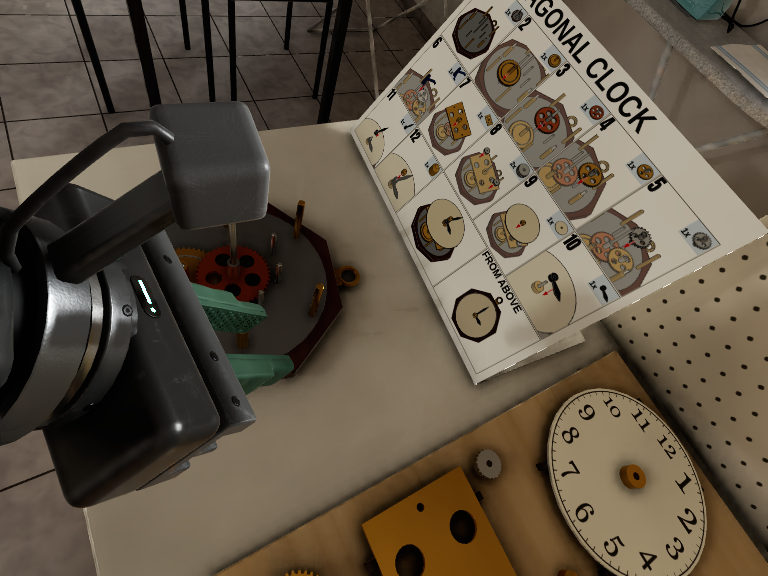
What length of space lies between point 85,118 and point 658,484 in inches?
75.67

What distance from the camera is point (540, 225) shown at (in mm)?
453

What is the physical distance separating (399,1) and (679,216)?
276.3 cm

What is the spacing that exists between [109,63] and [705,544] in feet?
7.30

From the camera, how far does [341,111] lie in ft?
6.29

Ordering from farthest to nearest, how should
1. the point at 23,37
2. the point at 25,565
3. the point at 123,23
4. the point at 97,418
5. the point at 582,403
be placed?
the point at 123,23
the point at 23,37
the point at 25,565
the point at 582,403
the point at 97,418

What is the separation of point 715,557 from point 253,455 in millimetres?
514

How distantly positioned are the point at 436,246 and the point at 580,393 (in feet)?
0.81

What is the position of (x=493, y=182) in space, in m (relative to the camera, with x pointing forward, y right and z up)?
(0.490, 0.128, 0.123)

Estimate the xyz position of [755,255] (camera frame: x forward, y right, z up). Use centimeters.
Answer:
(42.7, 37.9, 3.3)

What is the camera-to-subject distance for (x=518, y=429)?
473 millimetres

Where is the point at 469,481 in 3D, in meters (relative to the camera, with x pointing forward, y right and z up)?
(0.429, 0.088, -0.198)

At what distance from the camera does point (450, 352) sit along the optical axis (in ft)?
1.67

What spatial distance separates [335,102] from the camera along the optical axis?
1.94 metres

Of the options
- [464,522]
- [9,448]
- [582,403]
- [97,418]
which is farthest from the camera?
[9,448]

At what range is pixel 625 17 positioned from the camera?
1.55 metres

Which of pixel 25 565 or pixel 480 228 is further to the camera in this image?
pixel 25 565

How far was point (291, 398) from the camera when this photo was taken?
43.0 centimetres

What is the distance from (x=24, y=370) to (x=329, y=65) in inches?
66.24

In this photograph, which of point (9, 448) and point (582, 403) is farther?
point (9, 448)

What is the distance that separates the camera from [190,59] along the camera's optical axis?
71.19 inches

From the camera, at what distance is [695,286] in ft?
1.59

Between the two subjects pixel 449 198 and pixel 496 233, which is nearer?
pixel 496 233
